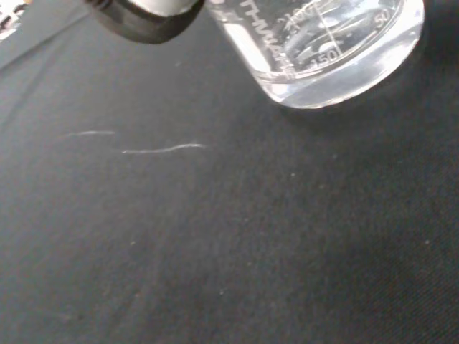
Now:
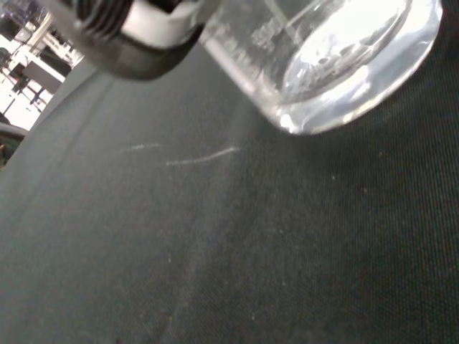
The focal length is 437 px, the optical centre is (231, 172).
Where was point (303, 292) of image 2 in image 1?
[267, 270]
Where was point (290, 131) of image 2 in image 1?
moved
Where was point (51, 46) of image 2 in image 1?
out of view
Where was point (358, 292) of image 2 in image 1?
[315, 270]
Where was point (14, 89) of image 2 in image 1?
out of view
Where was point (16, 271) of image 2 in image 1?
out of view
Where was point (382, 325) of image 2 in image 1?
[335, 296]
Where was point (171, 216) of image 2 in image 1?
[131, 202]
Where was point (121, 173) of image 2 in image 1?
[70, 158]
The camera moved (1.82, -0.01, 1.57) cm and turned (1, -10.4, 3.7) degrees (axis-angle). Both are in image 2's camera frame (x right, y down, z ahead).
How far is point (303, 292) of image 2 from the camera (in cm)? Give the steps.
Match in image 1: (267, 270)
Lens distortion: small
Without the rotation = (267, 270) rotated by (-1, 10.4, -3.7) degrees = (356, 276)
Parallax in x = 356 - 303 = 53 px
Pixels from centre = 356 - 231 = 125 px
Depth = (focal length * move right - pixels from centre * move ahead) / parallax = (437 * 1.82 - 125 * 1.57) / 53 = (795.34 - 196.25) / 53 = 599.09 / 53 = 11.3 cm
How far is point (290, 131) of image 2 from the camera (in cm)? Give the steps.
Match in image 1: it moved, so can't triangulate
Depth ~ 15.8 cm
